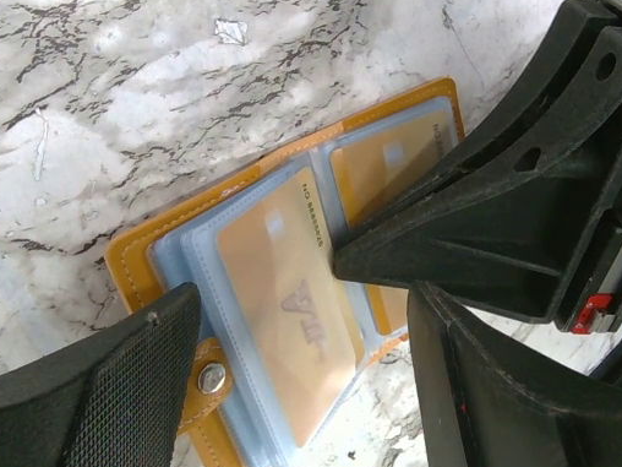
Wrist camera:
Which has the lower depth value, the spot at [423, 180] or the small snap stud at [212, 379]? That would be the small snap stud at [212, 379].
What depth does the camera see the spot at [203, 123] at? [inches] Around 6.9 in.
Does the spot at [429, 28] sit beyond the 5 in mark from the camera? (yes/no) Yes
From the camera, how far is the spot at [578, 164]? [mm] 161 mm.
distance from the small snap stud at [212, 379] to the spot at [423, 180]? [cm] About 10.1 cm, straight-line.
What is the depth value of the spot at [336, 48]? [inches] It's 7.7 in away.
